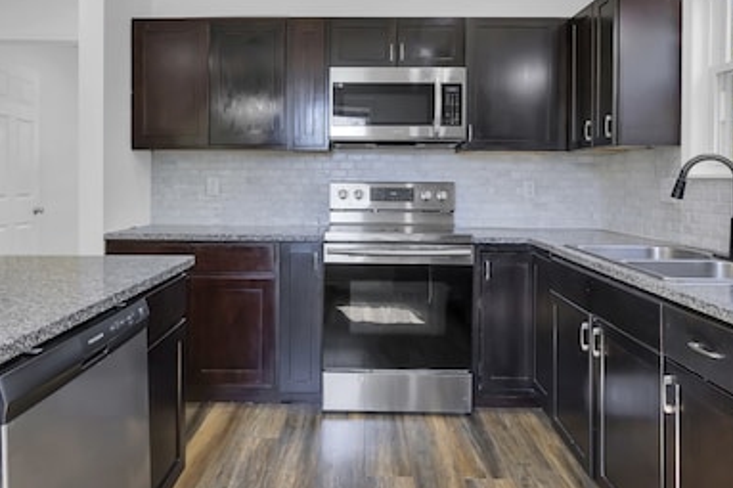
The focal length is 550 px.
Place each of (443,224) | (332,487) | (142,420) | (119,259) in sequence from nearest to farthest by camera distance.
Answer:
1. (142,420)
2. (119,259)
3. (332,487)
4. (443,224)

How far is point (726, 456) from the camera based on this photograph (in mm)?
1437

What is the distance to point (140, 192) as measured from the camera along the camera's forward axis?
3263 mm

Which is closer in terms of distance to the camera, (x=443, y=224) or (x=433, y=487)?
(x=433, y=487)

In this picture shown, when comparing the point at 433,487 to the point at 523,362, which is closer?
the point at 433,487

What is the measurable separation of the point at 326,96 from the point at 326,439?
1801 mm

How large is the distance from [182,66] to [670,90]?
2573 millimetres

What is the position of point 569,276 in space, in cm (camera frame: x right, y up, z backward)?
(87, -13, -243)

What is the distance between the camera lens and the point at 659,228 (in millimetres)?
2844

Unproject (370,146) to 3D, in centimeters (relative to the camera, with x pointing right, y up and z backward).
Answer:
(2, 61, -331)

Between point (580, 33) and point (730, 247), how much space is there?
1397mm

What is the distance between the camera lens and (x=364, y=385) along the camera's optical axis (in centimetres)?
293

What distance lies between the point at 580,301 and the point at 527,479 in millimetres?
751

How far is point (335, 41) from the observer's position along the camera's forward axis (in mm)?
3045

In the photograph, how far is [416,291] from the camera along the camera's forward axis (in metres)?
2.88

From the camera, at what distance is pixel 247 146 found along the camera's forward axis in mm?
3119

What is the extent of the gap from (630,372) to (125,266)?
170 cm

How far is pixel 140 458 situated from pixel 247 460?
95cm

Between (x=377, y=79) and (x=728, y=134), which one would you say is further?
(x=377, y=79)

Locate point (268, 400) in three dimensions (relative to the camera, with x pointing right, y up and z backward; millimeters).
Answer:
(-526, -818, -3008)

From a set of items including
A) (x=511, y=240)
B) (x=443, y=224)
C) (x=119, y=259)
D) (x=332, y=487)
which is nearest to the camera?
(x=119, y=259)

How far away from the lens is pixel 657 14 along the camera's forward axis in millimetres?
2495

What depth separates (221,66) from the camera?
10.0 feet
